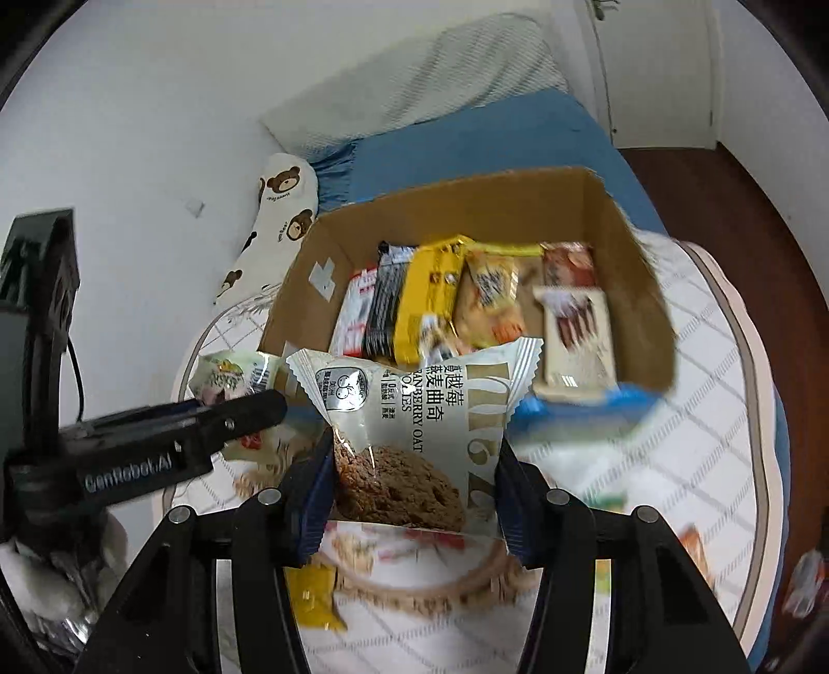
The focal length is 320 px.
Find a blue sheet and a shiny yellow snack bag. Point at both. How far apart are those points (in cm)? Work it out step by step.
Blue sheet: pixel (545, 127), depth ~ 94.4 cm
Shiny yellow snack bag: pixel (430, 289), depth ~ 34.0 cm
Offset in the image plane ~ 94.4 cm
Depth offset = 94.4 - 34.0 = 60.4 cm
Total distance = sqrt(offset in the image plane**2 + depth offset**2) = sqrt(94.4**2 + 60.4**2) = 112.1 cm
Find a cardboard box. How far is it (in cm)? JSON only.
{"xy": [539, 204], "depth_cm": 31.3}
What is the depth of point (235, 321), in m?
0.496
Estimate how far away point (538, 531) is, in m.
0.069
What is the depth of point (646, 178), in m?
1.199
